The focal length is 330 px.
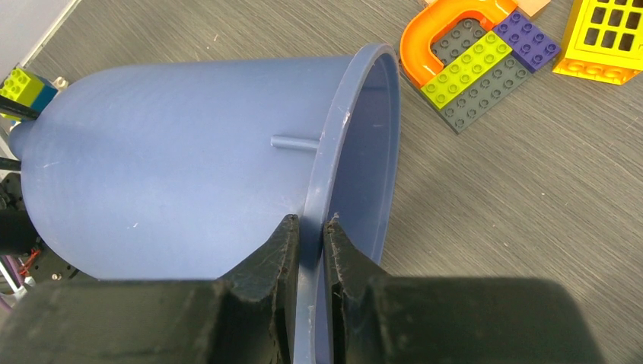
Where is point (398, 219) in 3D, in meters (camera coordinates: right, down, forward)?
(0.085, 0.042, 0.365)

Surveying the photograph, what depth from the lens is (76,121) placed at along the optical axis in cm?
21.8

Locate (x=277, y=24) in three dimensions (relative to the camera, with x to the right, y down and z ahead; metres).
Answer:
(-0.058, -0.206, 0.431)

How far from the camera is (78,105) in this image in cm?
22.5

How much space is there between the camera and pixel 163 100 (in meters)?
0.194

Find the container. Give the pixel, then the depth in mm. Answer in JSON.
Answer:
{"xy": [174, 167], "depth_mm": 174}

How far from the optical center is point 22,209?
47.5 cm

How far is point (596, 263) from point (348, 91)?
0.328 m

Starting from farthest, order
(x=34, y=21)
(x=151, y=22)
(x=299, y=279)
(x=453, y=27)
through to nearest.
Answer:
(x=34, y=21), (x=151, y=22), (x=453, y=27), (x=299, y=279)

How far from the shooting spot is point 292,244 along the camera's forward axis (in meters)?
0.110

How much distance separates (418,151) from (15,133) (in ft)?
1.202

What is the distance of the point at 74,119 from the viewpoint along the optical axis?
0.720 feet

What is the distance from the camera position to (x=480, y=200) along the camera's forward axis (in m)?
0.349

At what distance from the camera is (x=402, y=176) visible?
1.215 ft

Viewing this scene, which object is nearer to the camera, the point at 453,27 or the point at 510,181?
the point at 510,181

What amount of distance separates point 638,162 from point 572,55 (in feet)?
0.406

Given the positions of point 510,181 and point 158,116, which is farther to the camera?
point 510,181

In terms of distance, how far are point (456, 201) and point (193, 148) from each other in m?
0.283
